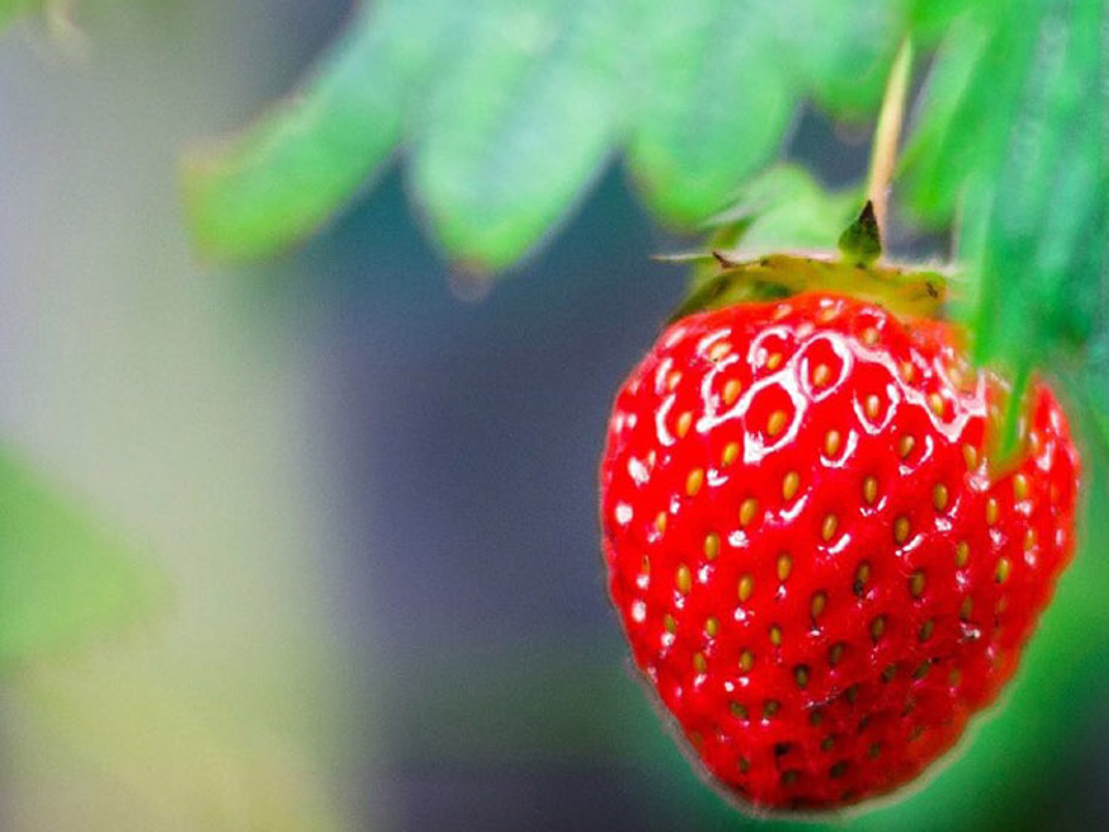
Grasp planning: width of the strawberry at x=828, y=533? Report lengths in centimeters.

~2.4cm

what is distance of the strawberry at x=828, y=533 to the camera
Report lengths in centimeters.

~19.0cm

